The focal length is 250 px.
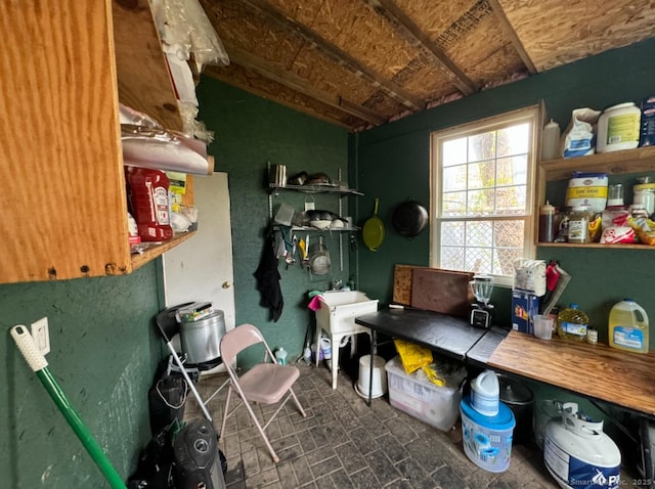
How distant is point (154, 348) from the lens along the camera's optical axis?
186cm

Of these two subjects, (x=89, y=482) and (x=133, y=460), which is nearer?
(x=89, y=482)

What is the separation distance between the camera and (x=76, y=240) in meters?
0.41

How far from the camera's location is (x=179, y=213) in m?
1.13

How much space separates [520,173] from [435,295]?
1.16 meters

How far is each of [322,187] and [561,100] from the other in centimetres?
183

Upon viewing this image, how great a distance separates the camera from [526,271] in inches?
66.5

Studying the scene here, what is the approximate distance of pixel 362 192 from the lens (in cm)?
283

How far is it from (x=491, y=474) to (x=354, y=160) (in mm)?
2807

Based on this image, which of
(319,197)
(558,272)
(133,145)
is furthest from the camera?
(319,197)

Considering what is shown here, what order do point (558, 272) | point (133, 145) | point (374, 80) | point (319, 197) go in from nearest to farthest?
point (133, 145)
point (558, 272)
point (374, 80)
point (319, 197)

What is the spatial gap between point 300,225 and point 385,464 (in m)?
1.91

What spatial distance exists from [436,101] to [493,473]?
8.88 ft

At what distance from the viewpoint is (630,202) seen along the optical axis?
1467mm

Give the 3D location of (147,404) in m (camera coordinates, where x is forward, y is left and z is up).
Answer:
(1.63, 1.17, -1.05)

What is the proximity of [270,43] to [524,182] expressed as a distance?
6.81ft

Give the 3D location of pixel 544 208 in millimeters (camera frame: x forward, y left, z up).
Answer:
(1640, -1428, 239)

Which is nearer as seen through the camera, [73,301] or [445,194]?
[73,301]

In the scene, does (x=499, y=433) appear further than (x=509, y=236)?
No

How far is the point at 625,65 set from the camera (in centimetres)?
143

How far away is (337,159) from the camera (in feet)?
9.47

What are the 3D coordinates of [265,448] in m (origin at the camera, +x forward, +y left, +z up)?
(1.66, 0.41, -1.36)

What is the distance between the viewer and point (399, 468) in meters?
1.50
